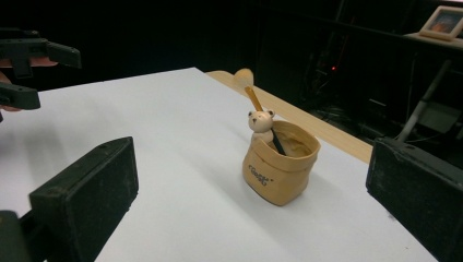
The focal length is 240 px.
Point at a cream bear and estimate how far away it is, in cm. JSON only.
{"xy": [259, 121], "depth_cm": 25.9}
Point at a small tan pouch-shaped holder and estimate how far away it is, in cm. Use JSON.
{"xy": [275, 171], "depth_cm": 25.9}
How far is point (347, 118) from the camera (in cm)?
184.6
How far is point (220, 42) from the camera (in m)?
1.37
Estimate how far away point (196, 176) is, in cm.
31.5
